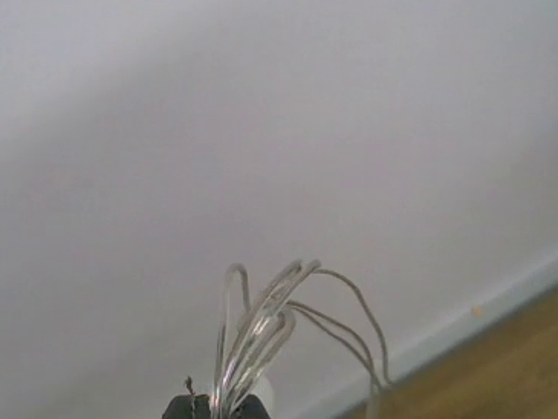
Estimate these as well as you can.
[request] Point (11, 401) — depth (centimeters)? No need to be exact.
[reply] 44 centimeters
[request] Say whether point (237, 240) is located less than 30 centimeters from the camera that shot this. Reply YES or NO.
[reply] NO
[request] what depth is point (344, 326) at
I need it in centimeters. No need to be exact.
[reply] 55 centimeters
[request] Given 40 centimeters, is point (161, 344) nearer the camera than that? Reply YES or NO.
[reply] NO
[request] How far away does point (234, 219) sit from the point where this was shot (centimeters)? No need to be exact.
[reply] 43 centimeters
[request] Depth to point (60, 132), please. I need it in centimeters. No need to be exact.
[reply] 34 centimeters
